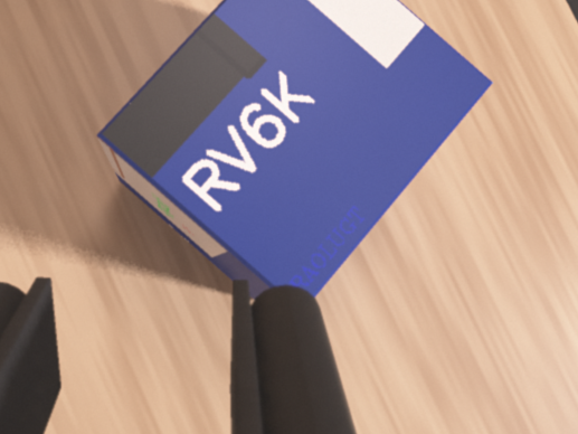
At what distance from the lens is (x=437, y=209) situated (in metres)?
0.194

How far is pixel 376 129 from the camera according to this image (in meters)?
0.127

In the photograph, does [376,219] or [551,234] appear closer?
[376,219]

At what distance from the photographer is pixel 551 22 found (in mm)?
207

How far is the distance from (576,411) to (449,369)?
0.132 feet

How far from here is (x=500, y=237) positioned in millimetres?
197

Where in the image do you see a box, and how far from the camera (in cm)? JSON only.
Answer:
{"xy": [291, 118], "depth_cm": 12.4}

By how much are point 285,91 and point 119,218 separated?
7.5 centimetres

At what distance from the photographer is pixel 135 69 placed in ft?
0.591

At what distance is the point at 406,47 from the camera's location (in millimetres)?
130

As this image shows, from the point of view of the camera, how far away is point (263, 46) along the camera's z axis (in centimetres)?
12.4

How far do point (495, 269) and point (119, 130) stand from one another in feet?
0.416

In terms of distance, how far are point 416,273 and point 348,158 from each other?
76 mm

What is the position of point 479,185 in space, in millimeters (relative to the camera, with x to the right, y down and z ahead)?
(57, -10, 197)

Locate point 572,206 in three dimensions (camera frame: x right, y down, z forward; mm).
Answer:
(86, -3, 203)

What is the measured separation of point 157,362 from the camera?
0.174 meters
